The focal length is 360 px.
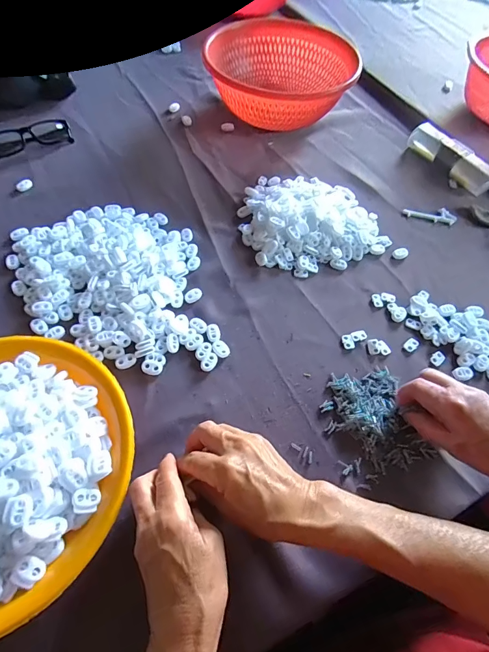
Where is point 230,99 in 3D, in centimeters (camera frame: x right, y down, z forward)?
(-2.3, -38.1, 61.1)

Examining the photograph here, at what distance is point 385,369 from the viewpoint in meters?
0.415

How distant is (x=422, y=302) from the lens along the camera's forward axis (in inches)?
18.33

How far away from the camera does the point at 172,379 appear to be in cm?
39.5

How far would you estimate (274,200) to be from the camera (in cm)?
52.9

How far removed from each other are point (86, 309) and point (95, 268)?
0.173 ft

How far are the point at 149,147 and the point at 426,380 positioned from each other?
55.7 cm

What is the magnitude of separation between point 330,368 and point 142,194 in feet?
1.250

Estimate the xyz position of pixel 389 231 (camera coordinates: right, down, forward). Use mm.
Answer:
(215, -139, 538)

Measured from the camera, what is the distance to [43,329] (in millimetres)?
417

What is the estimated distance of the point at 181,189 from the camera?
1.842 ft

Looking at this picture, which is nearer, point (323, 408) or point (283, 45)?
point (323, 408)

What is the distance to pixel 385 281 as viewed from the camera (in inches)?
19.36

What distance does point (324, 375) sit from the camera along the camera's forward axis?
409 mm

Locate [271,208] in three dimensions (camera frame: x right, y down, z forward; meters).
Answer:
(0.038, -0.165, 0.511)

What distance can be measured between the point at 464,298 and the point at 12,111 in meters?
0.802

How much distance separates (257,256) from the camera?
0.489 meters

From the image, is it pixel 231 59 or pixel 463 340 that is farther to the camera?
pixel 231 59

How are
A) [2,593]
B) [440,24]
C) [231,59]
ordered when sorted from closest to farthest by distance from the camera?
[2,593] → [231,59] → [440,24]

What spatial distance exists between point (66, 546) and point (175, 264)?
317 millimetres

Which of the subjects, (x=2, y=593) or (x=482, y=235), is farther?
(x=482, y=235)

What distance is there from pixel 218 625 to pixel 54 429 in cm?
20.3

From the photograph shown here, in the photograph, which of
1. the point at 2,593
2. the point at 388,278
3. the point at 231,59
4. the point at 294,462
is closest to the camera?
the point at 2,593
